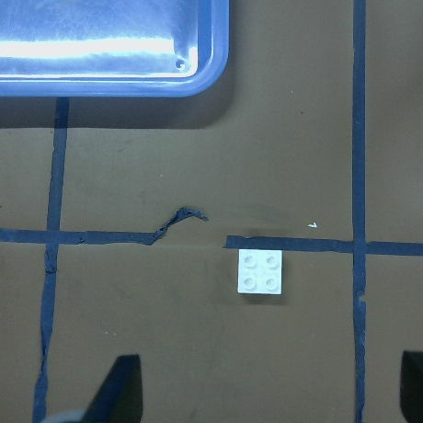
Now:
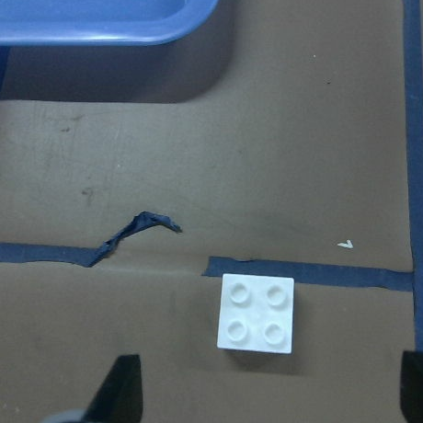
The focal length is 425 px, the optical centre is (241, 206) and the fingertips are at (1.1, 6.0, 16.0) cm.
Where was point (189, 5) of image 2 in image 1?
[208, 66]
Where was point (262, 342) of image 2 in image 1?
[264, 288]
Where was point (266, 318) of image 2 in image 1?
[266, 275]
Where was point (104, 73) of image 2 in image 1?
[143, 105]
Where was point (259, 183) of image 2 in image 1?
[257, 186]
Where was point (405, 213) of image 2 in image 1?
[350, 203]
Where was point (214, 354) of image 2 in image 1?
[234, 295]
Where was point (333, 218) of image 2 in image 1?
[304, 208]
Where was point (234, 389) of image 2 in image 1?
[246, 315]
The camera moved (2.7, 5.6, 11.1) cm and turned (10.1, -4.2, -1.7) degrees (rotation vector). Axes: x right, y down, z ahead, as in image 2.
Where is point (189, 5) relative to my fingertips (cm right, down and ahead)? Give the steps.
Match in image 1: (208, 66)
Lens distortion: small
With the camera's turn undone = (208, 66) rotated by (-10.1, 4.2, 1.7) degrees = (243, 145)
Disparity in y = 145 − 5 = 140 px
Pixels from centre = 145 − 206 = -61 px
Depth = (focal length × move down − pixels from centre × move ahead) ÷ disparity = (425 × 5.6 − (-61) × 11.1) ÷ 140 = (2380 − (-677.1)) ÷ 140 = 3057.1 ÷ 140 = 21.8 cm
Right of the camera = (x − centre x) × depth ÷ focal length = (189 − 241) × 21.8 ÷ 425 = -2.7 cm
Down from the camera = (y − centre y) × depth ÷ focal length = (5 − 206) × 21.8 ÷ 425 = -10.3 cm
Offset = (right, down, depth) − fingertips = (-2.7, -10.3, 21.8) − (1.1, 6.0, 16.0) = (-3.8, -16.3, 5.8) cm
Between the fingers? no
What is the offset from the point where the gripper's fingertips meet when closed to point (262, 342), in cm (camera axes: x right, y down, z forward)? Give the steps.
Match in image 1: (264, 288)
Lens distortion: small
With the camera's turn undone = (264, 288) rotated by (-10.1, 4.2, 1.7) degrees = (294, 371)
Disparity in x = 294 − 262 = 32 px
Pixels from centre = 294 − 241 = 53 px
Depth = (focal length × move right − pixels from centre × move ahead) ÷ disparity = (425 × 2.7 − 53 × 11.1) ÷ 32 = (1147.5 − 588.3) ÷ 32 = 559.2 ÷ 32 = 17.5 cm
Right of the camera = (x − centre x) × depth ÷ focal length = (262 − 241) × 17.5 ÷ 425 = 0.9 cm
Down from the camera = (y − centre y) × depth ÷ focal length = (342 − 206) × 17.5 ÷ 425 = 5.6 cm
Offset = (right, down, depth) − fingertips = (0.9, 5.6, 17.5) − (1.1, 6.0, 16.0) = (-0.2, -0.4, 1.5) cm
Between the fingers? no
